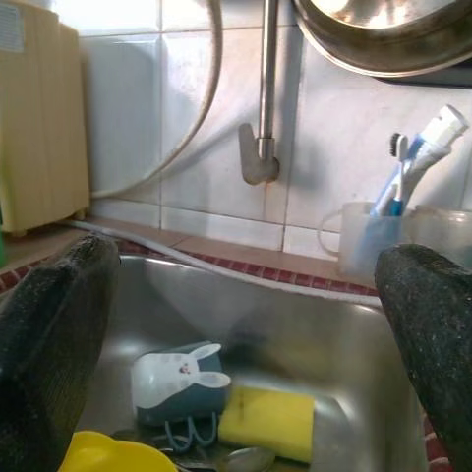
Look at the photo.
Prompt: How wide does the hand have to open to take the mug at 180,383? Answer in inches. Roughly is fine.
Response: around 4 inches

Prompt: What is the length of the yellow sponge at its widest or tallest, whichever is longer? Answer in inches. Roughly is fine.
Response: around 4 inches

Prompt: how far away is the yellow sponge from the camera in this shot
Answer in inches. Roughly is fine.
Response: around 16 inches

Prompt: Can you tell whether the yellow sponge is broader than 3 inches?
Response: no

